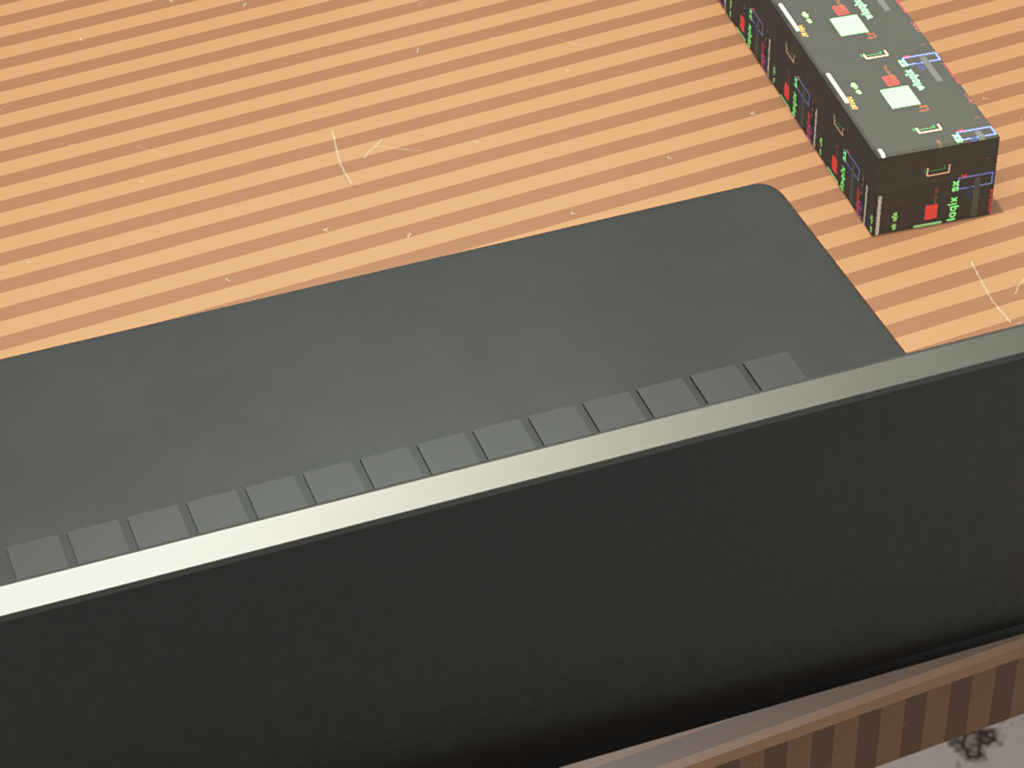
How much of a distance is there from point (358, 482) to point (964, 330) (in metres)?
0.22

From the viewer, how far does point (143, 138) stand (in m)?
1.01

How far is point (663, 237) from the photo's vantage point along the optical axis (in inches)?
36.86

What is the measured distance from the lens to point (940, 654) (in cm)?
78.9

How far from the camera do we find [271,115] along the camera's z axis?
102.1cm

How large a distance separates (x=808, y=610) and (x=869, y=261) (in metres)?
0.26

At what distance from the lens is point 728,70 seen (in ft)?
3.41

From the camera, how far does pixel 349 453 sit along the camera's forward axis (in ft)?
2.79

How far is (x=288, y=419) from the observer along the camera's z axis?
86.3 centimetres

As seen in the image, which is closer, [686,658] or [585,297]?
[686,658]

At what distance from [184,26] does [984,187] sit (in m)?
0.33

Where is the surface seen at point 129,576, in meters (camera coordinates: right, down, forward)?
(-0.077, 0.039, 0.538)

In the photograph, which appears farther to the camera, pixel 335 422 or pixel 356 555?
pixel 335 422

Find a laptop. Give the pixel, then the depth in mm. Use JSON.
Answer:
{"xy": [512, 552], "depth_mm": 593}

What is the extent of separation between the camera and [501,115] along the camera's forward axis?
1.02 metres

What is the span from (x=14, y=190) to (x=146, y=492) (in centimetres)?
19.5

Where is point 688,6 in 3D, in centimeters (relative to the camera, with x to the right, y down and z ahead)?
(7.1, -15.3, 107.7)

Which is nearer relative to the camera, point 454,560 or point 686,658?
point 454,560
